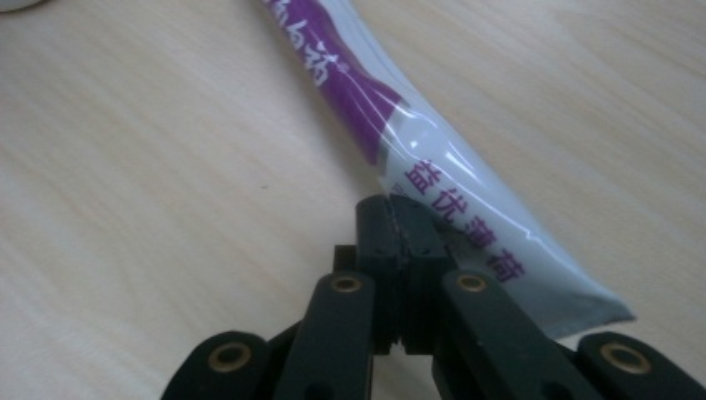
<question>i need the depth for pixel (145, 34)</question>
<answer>15.1 cm</answer>
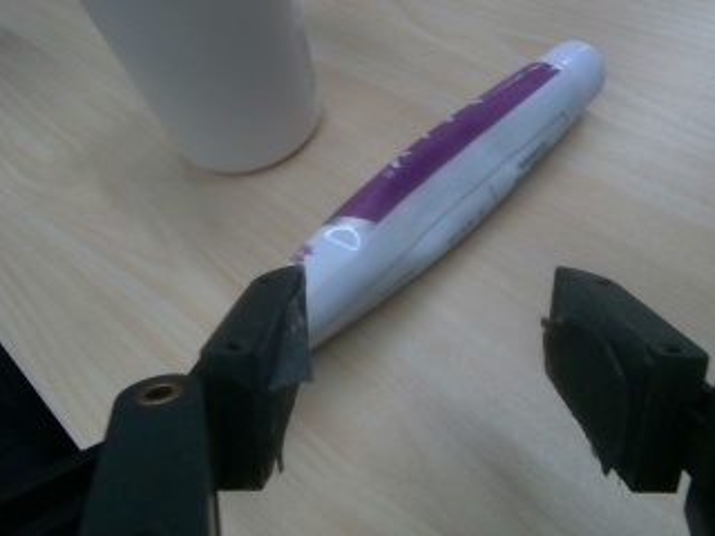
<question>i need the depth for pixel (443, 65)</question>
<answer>23.9 cm</answer>
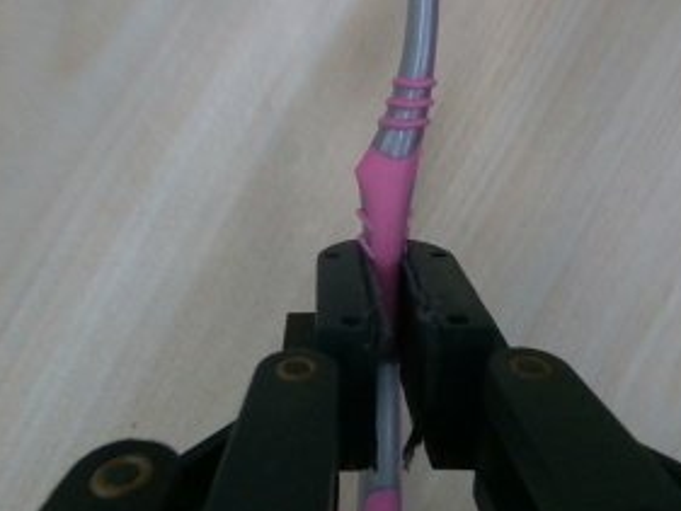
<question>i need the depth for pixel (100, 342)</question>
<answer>13.4 cm</answer>
